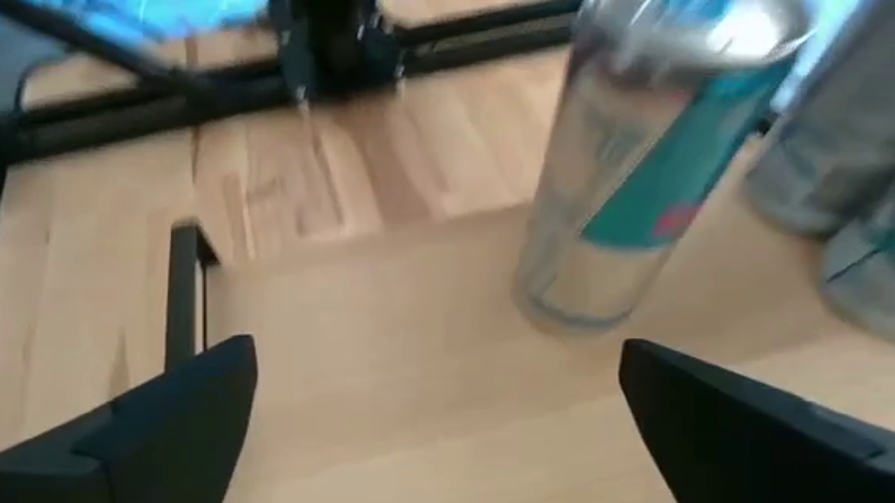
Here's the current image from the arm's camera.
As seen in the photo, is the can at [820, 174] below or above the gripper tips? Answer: Above
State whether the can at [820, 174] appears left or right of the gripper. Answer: Right
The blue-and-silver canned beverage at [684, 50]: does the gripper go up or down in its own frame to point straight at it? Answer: Up
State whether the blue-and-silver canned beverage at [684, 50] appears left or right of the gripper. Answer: Right
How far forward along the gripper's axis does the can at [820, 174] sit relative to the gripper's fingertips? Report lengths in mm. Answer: 122 millimetres
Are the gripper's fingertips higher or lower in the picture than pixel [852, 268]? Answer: Lower
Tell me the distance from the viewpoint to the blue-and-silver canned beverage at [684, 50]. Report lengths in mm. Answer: 116 millimetres
